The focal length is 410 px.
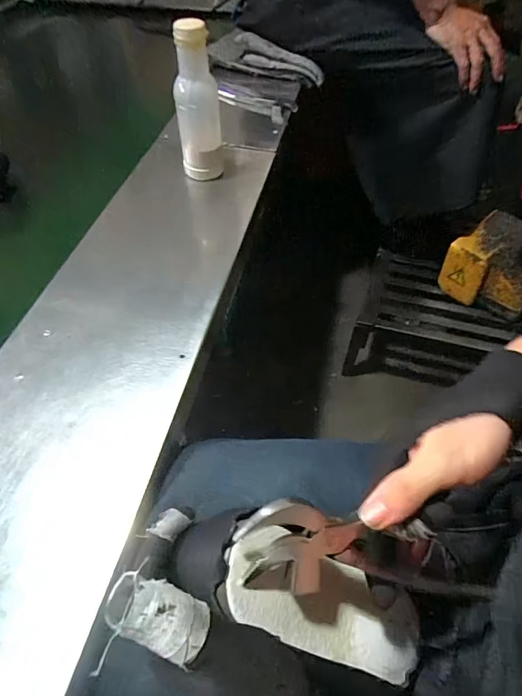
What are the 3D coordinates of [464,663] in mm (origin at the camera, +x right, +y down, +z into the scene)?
(170, 263, 345)

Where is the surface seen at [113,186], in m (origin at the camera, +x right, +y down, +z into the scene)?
(-0.245, -0.268, 0.685)

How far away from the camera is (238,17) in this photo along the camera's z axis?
1.21m

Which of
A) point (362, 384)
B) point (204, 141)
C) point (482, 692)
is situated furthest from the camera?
point (362, 384)

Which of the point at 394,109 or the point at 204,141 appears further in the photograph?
the point at 394,109

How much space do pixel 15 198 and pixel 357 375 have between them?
0.98 meters

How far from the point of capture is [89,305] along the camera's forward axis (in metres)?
0.50

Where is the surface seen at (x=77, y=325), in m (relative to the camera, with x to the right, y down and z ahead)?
(-0.217, -0.026, 0.489)

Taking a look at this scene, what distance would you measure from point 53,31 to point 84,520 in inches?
24.18

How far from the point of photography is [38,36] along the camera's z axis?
1.835ft

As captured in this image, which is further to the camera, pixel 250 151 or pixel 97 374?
pixel 250 151

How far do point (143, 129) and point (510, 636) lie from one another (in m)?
0.72

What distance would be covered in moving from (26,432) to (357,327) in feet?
2.83

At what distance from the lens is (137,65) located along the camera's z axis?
1.794 ft

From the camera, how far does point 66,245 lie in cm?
74.3

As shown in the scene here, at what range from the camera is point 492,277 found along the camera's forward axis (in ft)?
3.47

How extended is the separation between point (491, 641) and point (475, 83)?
0.97 m

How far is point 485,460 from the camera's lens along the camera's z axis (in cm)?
23.0

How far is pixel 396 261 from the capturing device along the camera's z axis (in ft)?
4.03

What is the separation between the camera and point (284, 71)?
865 mm

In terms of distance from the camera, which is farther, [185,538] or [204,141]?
[204,141]

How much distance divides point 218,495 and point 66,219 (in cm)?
57.1

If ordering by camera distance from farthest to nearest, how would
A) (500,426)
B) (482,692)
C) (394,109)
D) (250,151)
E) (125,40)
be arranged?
(394,109)
(250,151)
(125,40)
(482,692)
(500,426)
